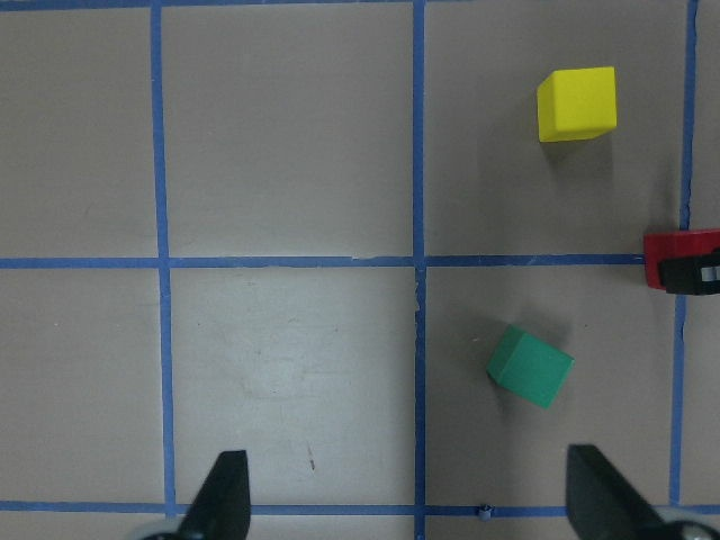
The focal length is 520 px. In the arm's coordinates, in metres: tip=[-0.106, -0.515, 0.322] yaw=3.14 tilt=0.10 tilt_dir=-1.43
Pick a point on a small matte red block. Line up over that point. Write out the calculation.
Small matte red block: pixel (676, 244)
Going straight down, the gripper lands at: (384, 327)
Offset right in the image ≈ 0.245 m
Offset up in the image ≈ 0.070 m
Image right, in the arm's axes = (cos(yaw), sin(yaw)) = (cos(3.14), sin(3.14)) = (-1.000, 0.002)
Image up, in the arm's axes = (-sin(yaw), cos(yaw)) = (-0.002, -1.000)
Move = offset right · image right + offset up · image up = 0.245 · (-1.000, 0.002) + 0.070 · (-0.002, -1.000) = (-0.245, -0.070) m
Target = tip + move = (-0.106, -0.515) + (-0.245, -0.070) = (-0.351, -0.585) m
Length of the move = √((-0.245)² + (-0.070)²) = 0.255 m
Lined up already (within 0.02 m)? 0.255 ≥ 0.02, so no
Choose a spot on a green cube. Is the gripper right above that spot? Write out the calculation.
Green cube: pixel (525, 366)
Going straight down, the gripper lands at: (384, 327)
Offset right in the image ≈ 0.116 m
Offset up in the image ≈ -0.028 m
Image right, in the arm's axes = (cos(yaw), sin(yaw)) = (cos(3.14), sin(3.14)) = (-1.000, 0.002)
Image up, in the arm's axes = (-sin(yaw), cos(yaw)) = (-0.002, -1.000)
Move = offset right · image right + offset up · image up = 0.116 · (-1.000, 0.002) + (-0.028) · (-0.002, -1.000) = (-0.116, 0.028) m
Target = tip + move = (-0.106, -0.515) + (-0.116, 0.028) = (-0.222, -0.487) m
Length of the move = √((-0.116)² + 0.028²) = 0.119 m
Lined up (within 0.02 m)? 0.119 ≥ 0.02, so no
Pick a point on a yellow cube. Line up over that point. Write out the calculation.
Yellow cube: pixel (576, 98)
Going straight down, the gripper lands at: (384, 327)
Offset right in the image ≈ 0.159 m
Offset up in the image ≈ 0.190 m
Image right, in the arm's axes = (cos(yaw), sin(yaw)) = (cos(3.14), sin(3.14)) = (-1.000, 0.002)
Image up, in the arm's axes = (-sin(yaw), cos(yaw)) = (-0.002, -1.000)
Move = offset right · image right + offset up · image up = 0.159 · (-1.000, 0.002) + 0.190 · (-0.002, -1.000) = (-0.159, -0.190) m
Target = tip + move = (-0.106, -0.515) + (-0.159, -0.190) = (-0.265, -0.705) m
Length of the move = √((-0.159)² + (-0.190)²) = 0.248 m
Lined up already (within 0.02 m)? 0.248 ≥ 0.02, so no
